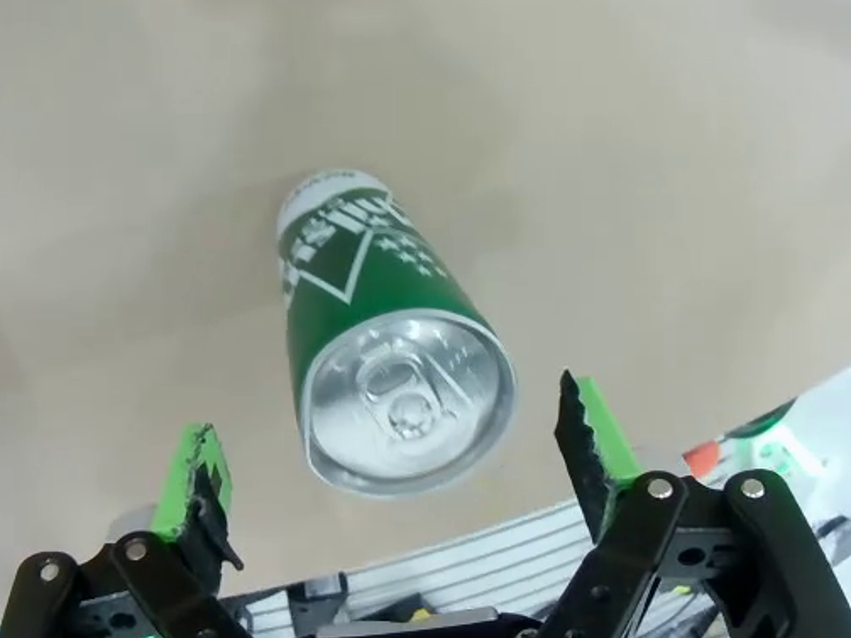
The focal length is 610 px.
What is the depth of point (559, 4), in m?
0.243
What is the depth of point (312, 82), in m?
0.240
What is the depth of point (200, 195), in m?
0.249
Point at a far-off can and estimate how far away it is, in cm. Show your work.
Location: (401, 371)
Edge pixels: (289, 343), (481, 317)
Apparent size = sqrt((481 - 289)^2 + (343 - 317)^2) = 194 px
Actual size: about 4.7 cm
Distance = focal length * actual size / apparent size = 610 * 4.7 / 194 = 14.8 cm
